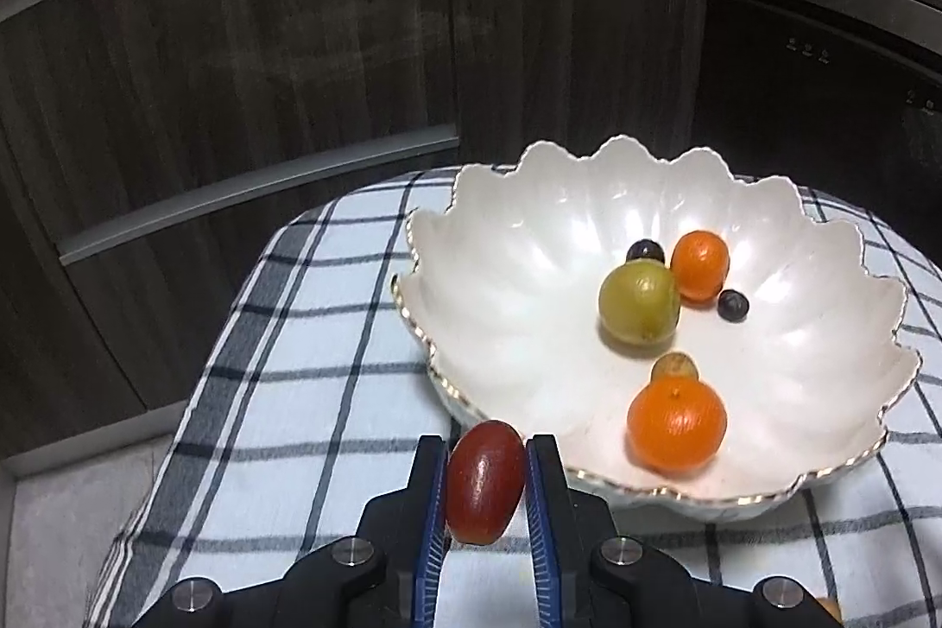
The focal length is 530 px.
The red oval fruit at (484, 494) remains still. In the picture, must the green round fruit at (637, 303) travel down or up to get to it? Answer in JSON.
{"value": "down"}

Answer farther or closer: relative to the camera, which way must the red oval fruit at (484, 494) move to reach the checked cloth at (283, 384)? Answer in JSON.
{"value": "farther"}

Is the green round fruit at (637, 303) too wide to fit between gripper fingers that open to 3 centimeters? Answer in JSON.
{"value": true}

